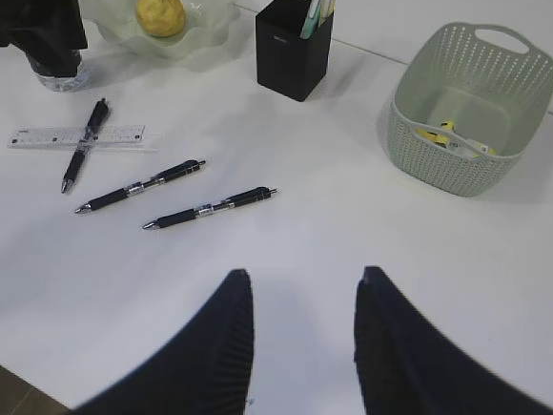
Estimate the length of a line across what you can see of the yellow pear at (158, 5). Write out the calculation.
True span ~ 6.1 cm
Edges: (137, 5), (182, 5)
Span in pixels = 182 - 137 = 45 px
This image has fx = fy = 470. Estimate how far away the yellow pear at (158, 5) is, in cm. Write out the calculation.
Distance = focal length * true span / span in pixels = 470 * 6.1 / 45 = 63.7 cm
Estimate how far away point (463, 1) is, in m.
0.79
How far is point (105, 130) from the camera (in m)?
0.58
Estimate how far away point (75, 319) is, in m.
0.44
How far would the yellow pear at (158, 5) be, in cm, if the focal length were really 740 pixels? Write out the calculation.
Distance = focal length * true span / span in pixels = 740 * 6.1 / 45 = 100.3 cm
